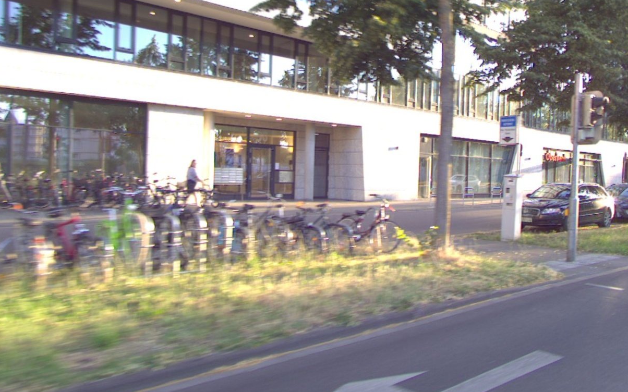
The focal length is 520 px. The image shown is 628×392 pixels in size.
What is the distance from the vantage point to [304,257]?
8.66 meters

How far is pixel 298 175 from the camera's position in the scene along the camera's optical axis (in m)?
25.7

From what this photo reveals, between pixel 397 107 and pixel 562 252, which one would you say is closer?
pixel 562 252

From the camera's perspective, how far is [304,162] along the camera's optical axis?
25.8m

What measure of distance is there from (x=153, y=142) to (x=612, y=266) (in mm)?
15124

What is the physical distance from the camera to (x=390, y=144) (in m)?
26.6

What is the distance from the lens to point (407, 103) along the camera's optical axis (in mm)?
27576

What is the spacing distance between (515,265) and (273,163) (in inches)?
700

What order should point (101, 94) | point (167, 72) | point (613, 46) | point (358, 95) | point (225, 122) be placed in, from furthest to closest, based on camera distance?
point (358, 95), point (225, 122), point (167, 72), point (101, 94), point (613, 46)

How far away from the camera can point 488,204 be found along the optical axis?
83.3 feet

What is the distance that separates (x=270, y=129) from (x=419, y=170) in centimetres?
1265

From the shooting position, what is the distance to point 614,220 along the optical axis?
16.8 meters

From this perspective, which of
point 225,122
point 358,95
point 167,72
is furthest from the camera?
point 358,95

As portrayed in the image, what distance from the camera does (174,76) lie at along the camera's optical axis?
747 inches

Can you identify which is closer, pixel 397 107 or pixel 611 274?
pixel 611 274

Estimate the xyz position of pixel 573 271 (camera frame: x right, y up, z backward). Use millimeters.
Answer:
(4269, -1198, -8537)

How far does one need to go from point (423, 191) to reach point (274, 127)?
10990 mm

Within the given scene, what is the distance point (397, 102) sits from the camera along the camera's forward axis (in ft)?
89.2

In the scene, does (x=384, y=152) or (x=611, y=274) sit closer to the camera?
(x=611, y=274)

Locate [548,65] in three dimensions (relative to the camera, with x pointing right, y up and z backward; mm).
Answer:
(6841, 3674, -14954)

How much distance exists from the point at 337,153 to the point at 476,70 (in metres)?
12.7

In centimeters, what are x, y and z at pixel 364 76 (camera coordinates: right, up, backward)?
(111, 252, -1127)

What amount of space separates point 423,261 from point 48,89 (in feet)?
45.7
